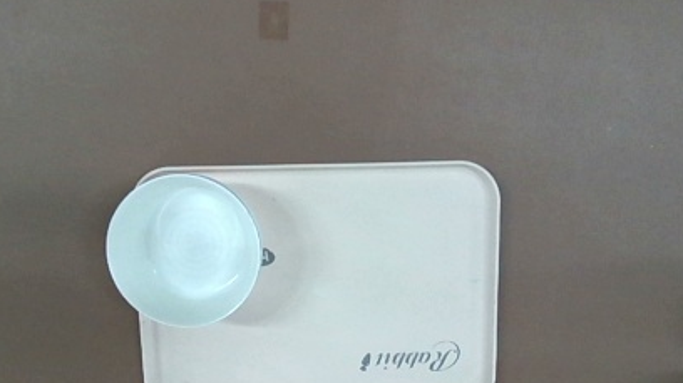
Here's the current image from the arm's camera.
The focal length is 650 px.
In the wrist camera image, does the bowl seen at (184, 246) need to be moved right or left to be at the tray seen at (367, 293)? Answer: right
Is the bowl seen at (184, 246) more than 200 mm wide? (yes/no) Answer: no
